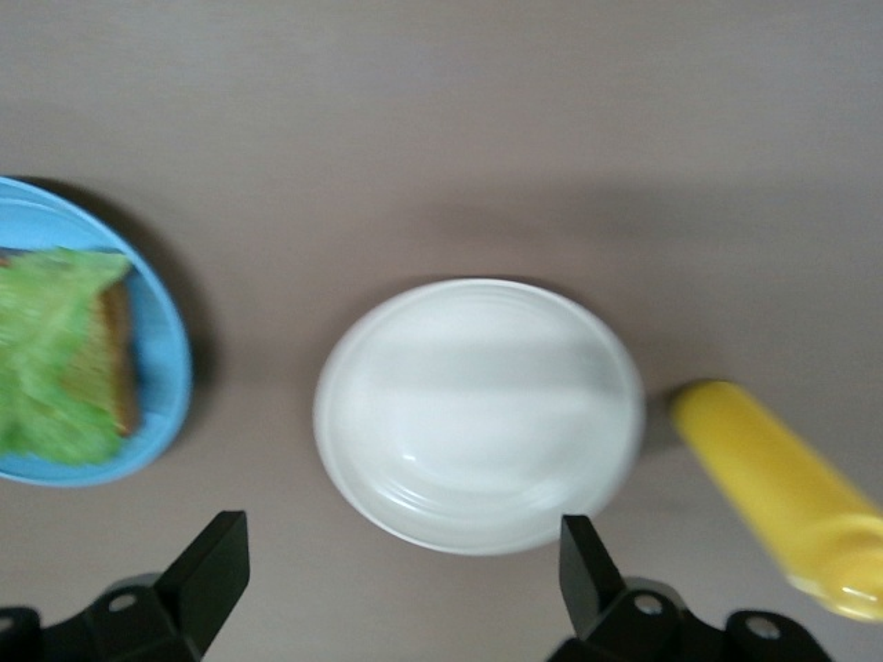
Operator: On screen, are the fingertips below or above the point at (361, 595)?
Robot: The fingertips appear above the point at (361, 595) in the camera image.
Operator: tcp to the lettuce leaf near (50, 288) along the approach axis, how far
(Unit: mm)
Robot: About 133 mm, forward only.
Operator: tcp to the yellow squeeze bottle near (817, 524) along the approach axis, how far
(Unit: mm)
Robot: About 69 mm, forward only.
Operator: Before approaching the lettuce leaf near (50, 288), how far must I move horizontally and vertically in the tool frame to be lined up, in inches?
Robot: The sideways and vertical offset from the gripper's axis to the lettuce leaf near (50, 288) is 7.9 in to the left and 2.7 in up.
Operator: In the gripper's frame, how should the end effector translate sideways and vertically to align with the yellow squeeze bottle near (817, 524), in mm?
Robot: It's 179 mm to the right and 35 mm down in the gripper's frame.
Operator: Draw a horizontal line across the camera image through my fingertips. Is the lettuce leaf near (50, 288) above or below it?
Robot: In the camera image, the lettuce leaf near (50, 288) is above the fingertips.
